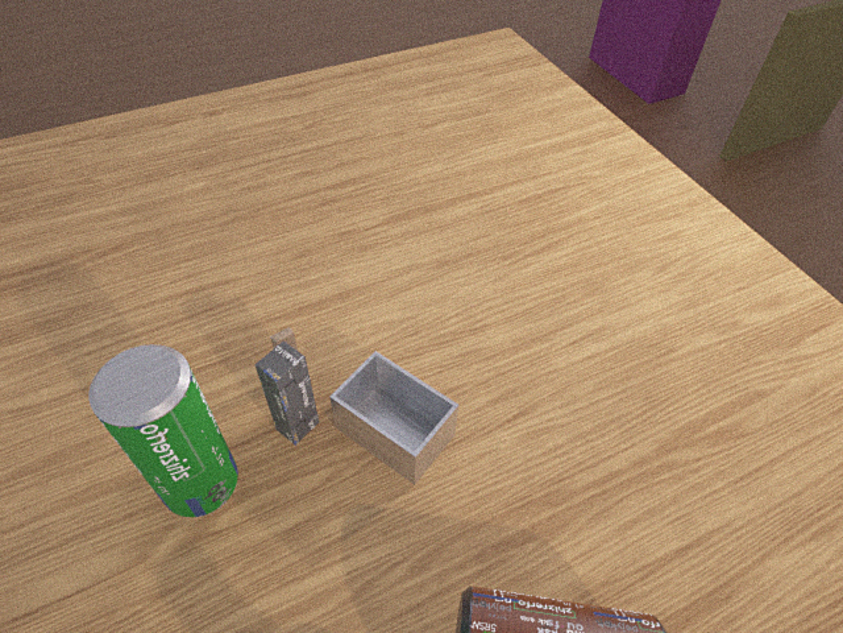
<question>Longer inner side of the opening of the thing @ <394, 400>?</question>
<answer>3 inches</answer>
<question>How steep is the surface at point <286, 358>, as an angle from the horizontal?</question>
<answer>0°</answer>
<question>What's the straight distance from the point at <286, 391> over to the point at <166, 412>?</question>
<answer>4 inches</answer>
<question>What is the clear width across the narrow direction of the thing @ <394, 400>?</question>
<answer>2 inches</answer>
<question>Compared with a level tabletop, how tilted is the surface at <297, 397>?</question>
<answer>90°</answer>
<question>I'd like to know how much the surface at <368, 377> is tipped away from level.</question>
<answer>90°</answer>
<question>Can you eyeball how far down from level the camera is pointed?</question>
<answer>51°</answer>
